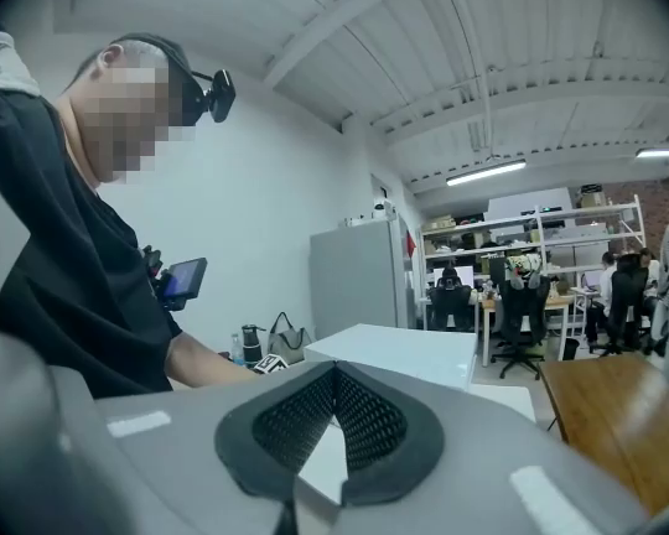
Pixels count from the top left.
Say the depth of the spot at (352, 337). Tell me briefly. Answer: The spot at (352, 337) sits about 0.60 meters away.
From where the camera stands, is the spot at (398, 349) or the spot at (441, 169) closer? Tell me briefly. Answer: The spot at (398, 349) sits closer.
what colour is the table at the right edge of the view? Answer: brown
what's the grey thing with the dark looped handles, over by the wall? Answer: a handbag
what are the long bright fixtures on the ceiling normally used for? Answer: lighting the room
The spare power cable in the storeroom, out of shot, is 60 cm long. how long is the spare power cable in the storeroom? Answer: 60 cm
